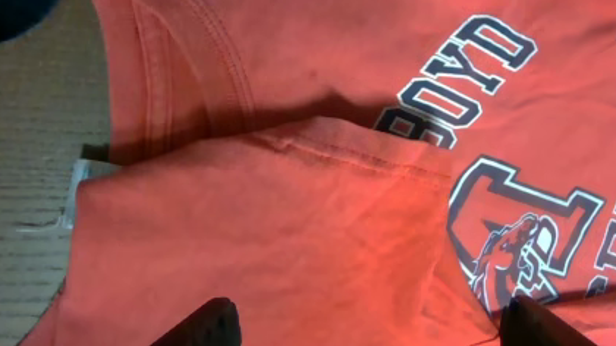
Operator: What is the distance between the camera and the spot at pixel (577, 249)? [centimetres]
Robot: 28.3 cm
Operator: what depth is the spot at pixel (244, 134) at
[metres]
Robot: 0.207 m
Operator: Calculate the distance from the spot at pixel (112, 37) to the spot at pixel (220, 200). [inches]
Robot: 3.1 in
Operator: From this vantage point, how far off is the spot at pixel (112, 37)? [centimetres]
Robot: 20.0 cm
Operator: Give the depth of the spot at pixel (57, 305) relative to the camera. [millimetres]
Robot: 219 mm
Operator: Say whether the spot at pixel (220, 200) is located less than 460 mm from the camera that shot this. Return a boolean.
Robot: True
